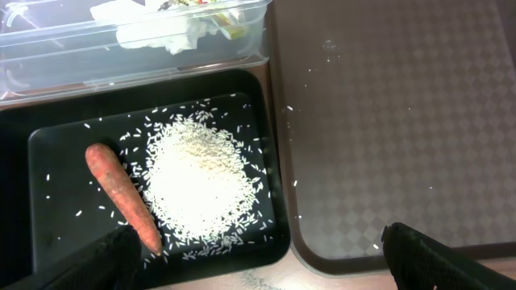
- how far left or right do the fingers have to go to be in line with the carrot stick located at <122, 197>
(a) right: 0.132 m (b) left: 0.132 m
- b
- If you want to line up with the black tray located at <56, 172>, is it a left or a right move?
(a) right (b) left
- b
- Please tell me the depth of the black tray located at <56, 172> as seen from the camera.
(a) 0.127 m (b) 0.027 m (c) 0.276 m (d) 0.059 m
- c
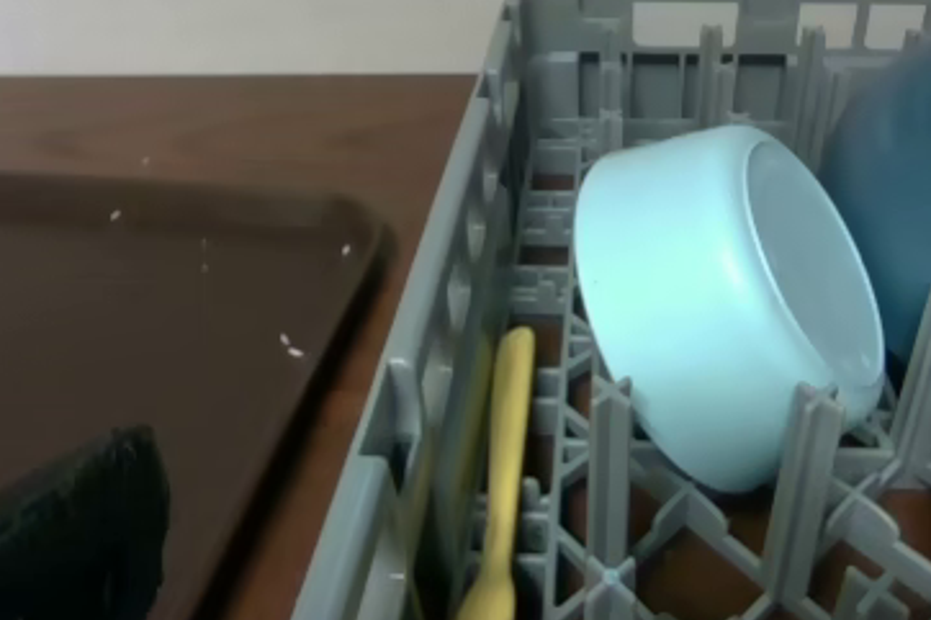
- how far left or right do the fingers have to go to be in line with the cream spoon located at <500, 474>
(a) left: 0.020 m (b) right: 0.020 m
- a
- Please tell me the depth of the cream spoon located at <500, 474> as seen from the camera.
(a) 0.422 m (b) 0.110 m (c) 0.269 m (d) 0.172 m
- c
